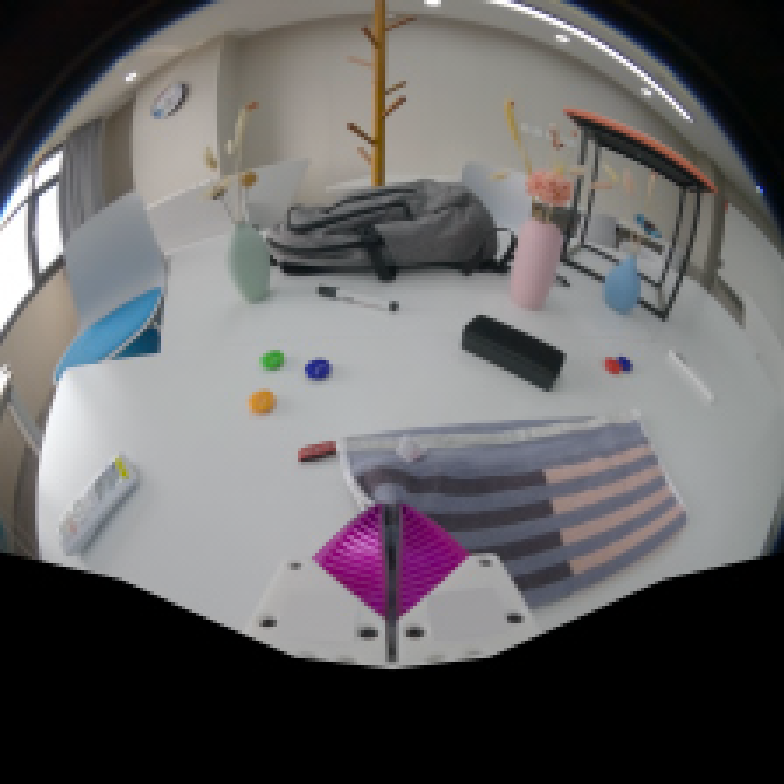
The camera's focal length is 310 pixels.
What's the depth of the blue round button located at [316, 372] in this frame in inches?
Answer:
13.5 inches
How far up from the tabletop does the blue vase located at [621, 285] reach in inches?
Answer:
4.8 inches
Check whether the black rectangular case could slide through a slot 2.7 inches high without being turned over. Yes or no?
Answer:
yes
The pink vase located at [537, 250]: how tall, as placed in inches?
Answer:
5.7 inches
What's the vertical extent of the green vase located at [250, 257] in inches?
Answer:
5.2 inches
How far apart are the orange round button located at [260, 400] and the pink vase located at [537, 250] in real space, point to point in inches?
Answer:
17.3 inches
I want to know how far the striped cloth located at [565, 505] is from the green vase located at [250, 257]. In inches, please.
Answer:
21.0 inches
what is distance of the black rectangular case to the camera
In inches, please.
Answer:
14.0 inches
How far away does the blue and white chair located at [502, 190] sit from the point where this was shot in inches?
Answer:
47.7 inches
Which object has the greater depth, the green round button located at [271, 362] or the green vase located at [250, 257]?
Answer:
the green vase
